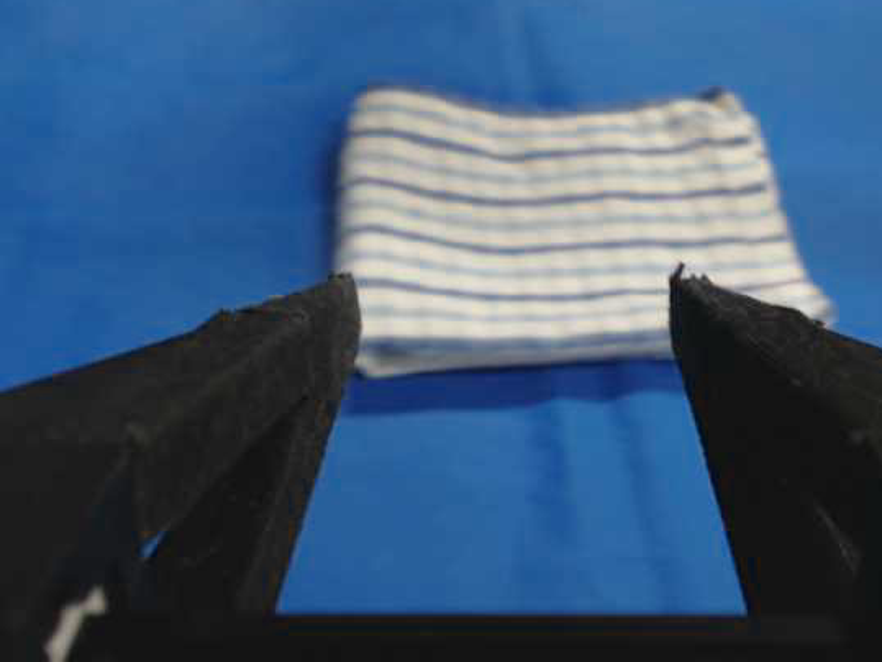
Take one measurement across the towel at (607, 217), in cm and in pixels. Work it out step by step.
True size ~ 18.1 cm
Edge pixels: (334, 235), (779, 206)
Size in pixels = sqrt((779 - 334)**2 + (235 - 206)**2) = 446 px
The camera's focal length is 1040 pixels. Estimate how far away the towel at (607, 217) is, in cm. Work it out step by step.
Distance = focal length * true size / size in pixels = 1040 * 18.1 / 446 = 42.2 cm
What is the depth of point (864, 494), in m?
0.092
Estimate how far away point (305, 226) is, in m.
0.420
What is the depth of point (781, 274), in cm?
40.4
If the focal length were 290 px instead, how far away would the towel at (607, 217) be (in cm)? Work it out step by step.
Distance = focal length * true size / size in pixels = 290 * 18.1 / 446 = 11.8 cm
